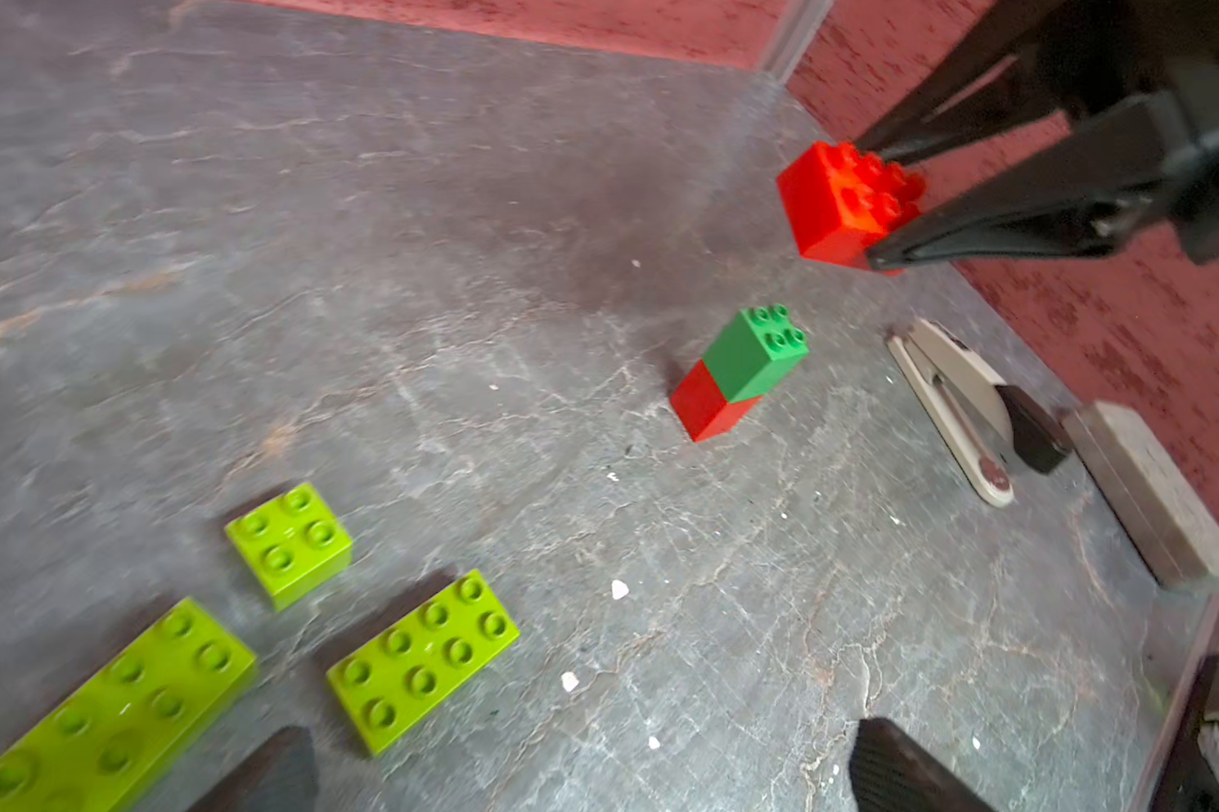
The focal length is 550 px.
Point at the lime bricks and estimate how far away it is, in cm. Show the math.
Position in the image: (422, 659)
Endpoints: (396, 622), (448, 696)
Span in pixels = √((448 - 396)² + (696 - 622)²) = 90 px
Actual span ≈ 3.1 cm
Distance = focal length · actual span / span in pixels = 550 · 3.1 / 90 = 18.9 cm
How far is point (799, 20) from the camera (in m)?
0.735
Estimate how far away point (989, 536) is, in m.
0.401
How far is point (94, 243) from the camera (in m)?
0.261
